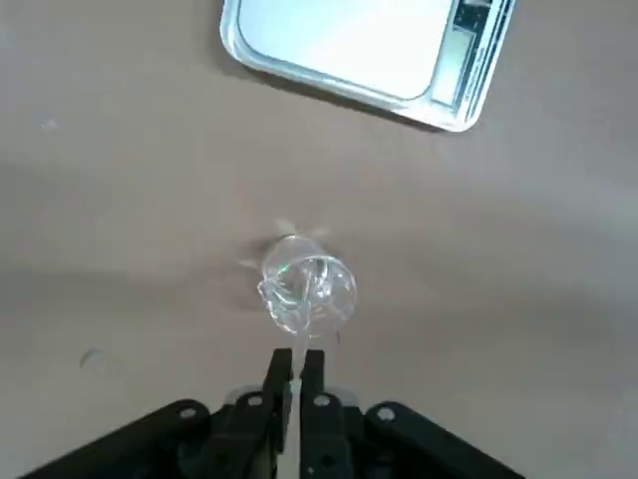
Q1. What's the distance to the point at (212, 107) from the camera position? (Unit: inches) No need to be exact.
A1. 11

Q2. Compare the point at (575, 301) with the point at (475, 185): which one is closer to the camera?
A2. point at (475, 185)

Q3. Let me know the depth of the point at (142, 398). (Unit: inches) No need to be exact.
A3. 12

